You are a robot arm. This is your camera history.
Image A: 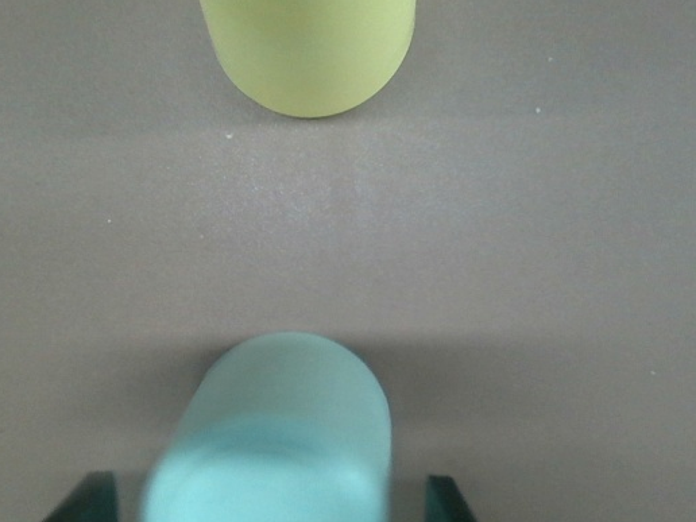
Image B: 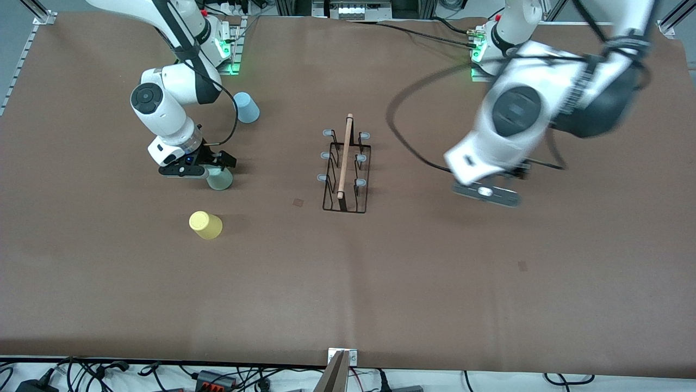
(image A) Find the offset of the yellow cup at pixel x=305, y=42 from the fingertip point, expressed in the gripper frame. Head 0.9 centimeters right, 13.2 centimeters up and 0.5 centimeters back.
